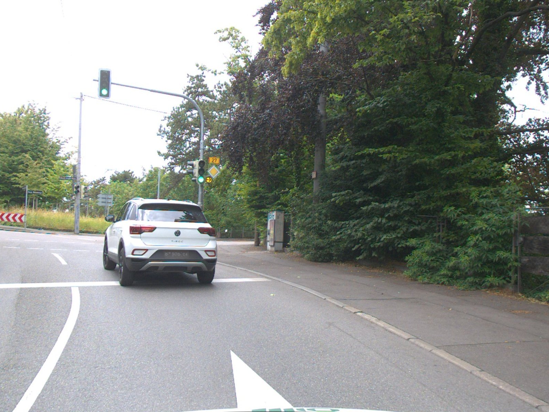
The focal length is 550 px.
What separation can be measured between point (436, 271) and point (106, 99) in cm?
1336

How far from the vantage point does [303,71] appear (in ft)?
44.9

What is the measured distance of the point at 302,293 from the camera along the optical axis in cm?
981

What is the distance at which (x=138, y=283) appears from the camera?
9.56 metres

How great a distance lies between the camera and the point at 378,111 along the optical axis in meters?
13.2

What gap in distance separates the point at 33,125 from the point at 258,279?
49.3 meters

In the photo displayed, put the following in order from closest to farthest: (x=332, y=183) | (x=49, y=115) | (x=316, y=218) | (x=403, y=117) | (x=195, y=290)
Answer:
(x=195, y=290) < (x=403, y=117) < (x=332, y=183) < (x=316, y=218) < (x=49, y=115)

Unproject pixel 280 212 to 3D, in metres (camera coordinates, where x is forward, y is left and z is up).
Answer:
(19.67, -0.23, -0.22)

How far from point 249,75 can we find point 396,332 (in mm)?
12442

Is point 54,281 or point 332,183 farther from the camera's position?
point 332,183

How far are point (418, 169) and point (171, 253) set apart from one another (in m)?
6.37

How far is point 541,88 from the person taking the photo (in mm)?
23640

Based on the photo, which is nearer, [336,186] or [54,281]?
[54,281]

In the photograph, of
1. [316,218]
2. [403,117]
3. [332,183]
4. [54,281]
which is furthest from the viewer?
[316,218]

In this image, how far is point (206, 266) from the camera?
960 cm

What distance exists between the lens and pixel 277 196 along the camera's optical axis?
21312 millimetres

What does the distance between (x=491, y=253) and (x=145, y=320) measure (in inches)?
259

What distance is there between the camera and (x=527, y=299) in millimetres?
9542

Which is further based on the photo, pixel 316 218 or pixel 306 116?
pixel 316 218

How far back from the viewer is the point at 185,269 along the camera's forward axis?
9477mm

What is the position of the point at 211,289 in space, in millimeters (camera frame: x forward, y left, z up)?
(10003, 1142, -1446)

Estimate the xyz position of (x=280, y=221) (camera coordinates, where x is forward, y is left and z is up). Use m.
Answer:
(19.67, -0.21, -0.52)

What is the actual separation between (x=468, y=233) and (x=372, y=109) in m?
3.36
